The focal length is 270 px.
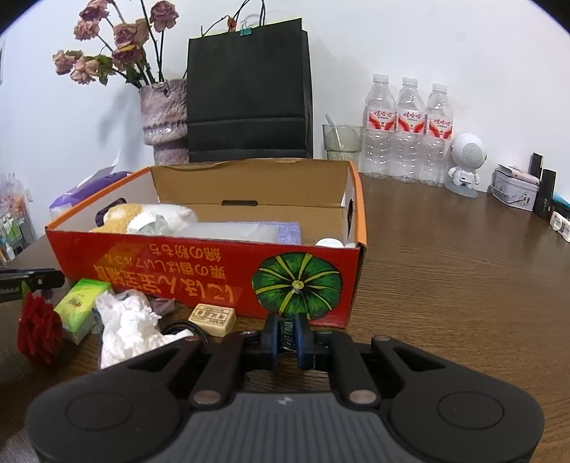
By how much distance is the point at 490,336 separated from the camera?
0.17 m

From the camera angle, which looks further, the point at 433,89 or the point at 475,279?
the point at 433,89

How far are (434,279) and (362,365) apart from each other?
0.673 feet

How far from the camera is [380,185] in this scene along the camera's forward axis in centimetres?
48.3

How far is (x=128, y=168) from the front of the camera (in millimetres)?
716

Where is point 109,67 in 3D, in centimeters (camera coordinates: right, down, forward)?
(-40.5, -43.2, 38.1)

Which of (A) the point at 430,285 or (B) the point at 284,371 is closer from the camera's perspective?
(B) the point at 284,371

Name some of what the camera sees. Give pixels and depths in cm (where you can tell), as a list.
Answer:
- green box [79,302]: 18.2 cm
- plush toy [124,216]: 25.1 cm
- red flower [38,328]
- tan block [213,318]: 18.6 cm
- black paper bag [247,92]: 43.2 cm
- small dark packet [286,334]

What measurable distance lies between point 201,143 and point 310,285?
18.13 inches

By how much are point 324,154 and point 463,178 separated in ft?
1.04

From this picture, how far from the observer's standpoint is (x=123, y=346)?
116 mm

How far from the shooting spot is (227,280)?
18.1 cm

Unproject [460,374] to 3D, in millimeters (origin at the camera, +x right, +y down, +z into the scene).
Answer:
(48, 33, 57)

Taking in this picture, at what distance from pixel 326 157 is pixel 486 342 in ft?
1.63

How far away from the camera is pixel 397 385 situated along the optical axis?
6.3 cm

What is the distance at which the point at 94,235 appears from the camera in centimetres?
18.4

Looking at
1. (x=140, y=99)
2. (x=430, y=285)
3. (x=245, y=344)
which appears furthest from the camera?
(x=140, y=99)

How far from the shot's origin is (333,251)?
15.3 cm
